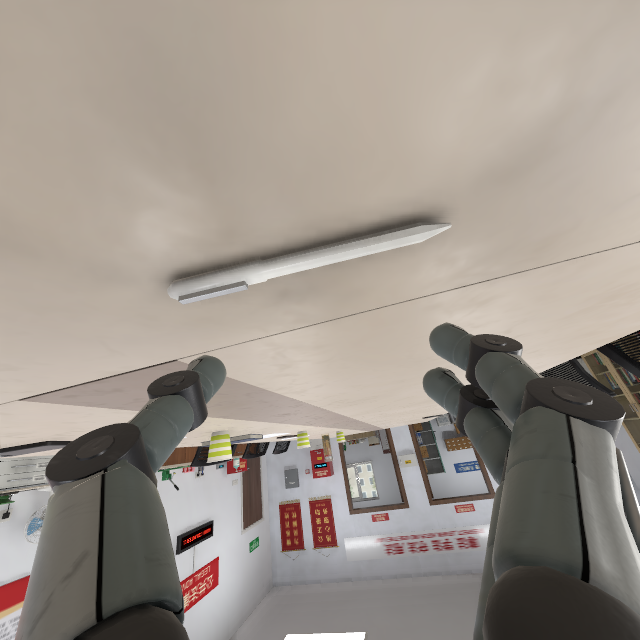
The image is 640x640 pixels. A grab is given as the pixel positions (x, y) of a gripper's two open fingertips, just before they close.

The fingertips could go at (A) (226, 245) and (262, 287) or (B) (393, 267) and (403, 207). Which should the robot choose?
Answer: A

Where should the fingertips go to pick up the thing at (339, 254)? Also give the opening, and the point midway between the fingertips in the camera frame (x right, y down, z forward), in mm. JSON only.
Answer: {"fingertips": [[293, 233], [307, 272]], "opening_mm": 31, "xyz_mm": [-9, -32, 131]}

